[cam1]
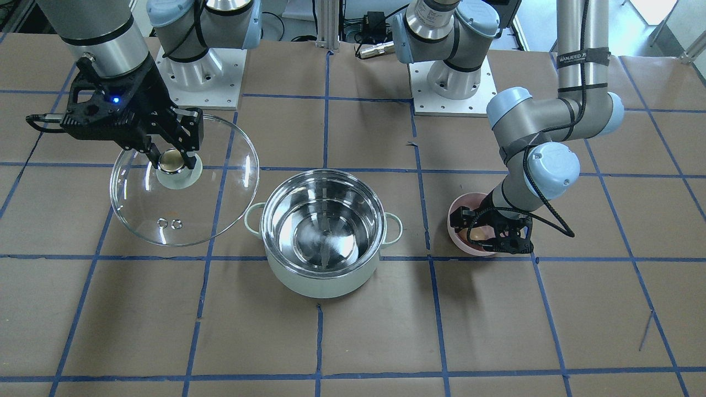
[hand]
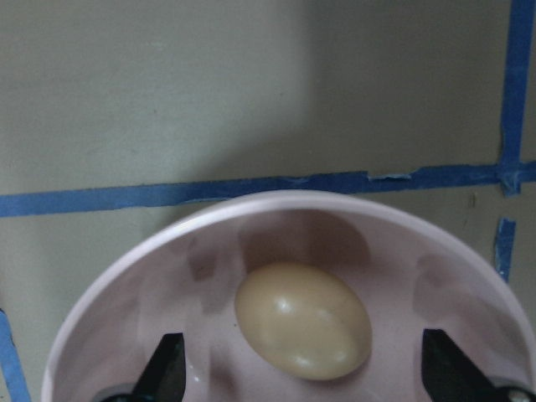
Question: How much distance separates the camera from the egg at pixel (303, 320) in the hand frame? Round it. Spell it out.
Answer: Fifteen centimetres.

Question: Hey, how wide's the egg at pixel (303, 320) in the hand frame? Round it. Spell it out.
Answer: Six centimetres.

